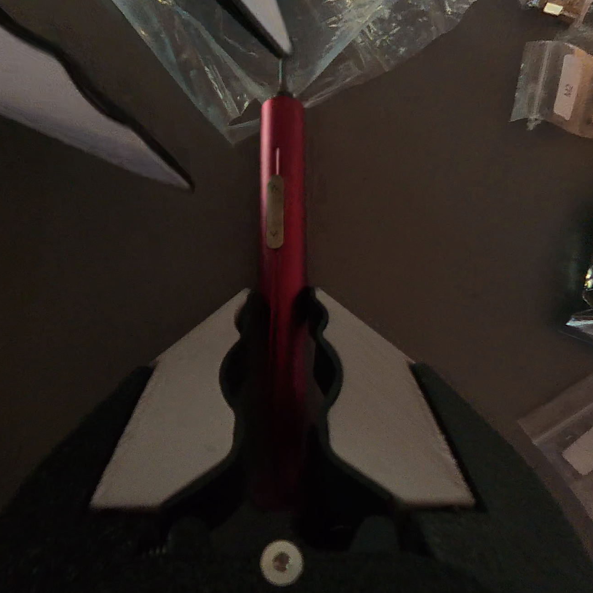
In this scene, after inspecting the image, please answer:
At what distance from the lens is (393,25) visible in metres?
0.195

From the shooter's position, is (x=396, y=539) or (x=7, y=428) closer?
(x=396, y=539)

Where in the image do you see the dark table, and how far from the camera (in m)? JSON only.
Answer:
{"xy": [441, 223], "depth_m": 0.169}

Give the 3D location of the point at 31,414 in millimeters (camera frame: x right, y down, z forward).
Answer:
(-107, 48, 140)

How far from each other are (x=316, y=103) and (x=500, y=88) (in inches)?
3.49

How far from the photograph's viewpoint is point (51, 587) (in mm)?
48

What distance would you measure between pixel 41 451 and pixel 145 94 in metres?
0.164

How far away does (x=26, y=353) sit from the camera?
14.7cm

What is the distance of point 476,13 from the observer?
7.82 inches

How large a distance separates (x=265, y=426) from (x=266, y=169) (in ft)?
0.336

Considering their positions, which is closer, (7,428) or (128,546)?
(128,546)

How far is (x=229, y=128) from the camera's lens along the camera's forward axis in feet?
0.583

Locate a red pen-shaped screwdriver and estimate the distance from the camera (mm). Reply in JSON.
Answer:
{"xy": [281, 184], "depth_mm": 148}

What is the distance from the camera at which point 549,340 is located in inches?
6.16

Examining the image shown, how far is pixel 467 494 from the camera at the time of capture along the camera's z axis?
0.205ft

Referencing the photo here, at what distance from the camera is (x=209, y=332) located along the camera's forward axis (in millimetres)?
105

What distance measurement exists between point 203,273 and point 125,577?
0.406 ft

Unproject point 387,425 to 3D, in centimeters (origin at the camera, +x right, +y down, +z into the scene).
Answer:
(1.9, 2.7, 7.6)
